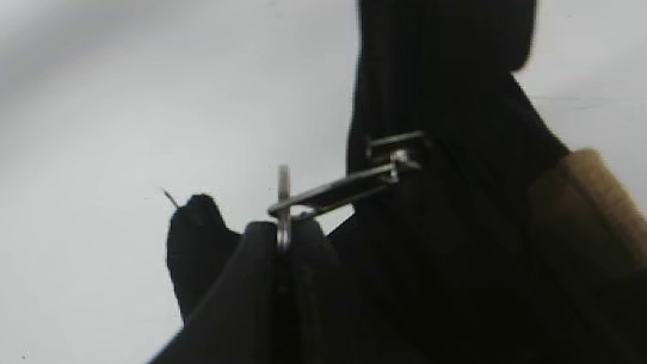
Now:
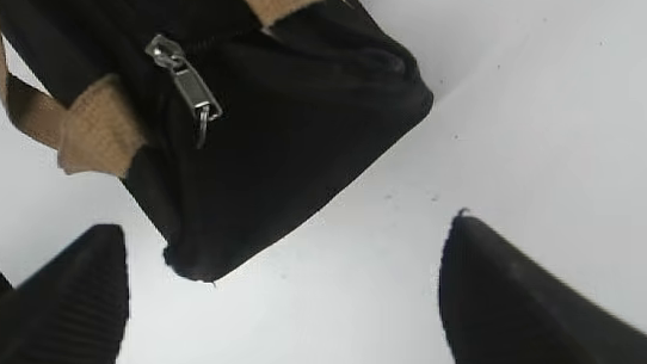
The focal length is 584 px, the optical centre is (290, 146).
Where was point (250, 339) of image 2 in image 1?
out of view
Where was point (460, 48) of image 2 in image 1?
out of view
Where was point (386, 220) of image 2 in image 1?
out of view
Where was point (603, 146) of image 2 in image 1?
out of view
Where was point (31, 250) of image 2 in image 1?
out of view
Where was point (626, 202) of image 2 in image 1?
out of view
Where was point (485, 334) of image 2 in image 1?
on the gripper
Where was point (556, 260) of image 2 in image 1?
out of view
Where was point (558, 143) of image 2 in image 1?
out of view
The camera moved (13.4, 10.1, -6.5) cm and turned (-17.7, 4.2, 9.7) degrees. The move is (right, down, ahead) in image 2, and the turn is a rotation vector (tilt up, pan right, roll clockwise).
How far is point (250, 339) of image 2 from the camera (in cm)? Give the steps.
Same point in image 1: out of view, so can't triangulate
Estimated depth ≈ 36.0 cm
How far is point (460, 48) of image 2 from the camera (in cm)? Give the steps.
Same point in image 1: out of view, so can't triangulate
Estimated depth ≈ 33.7 cm
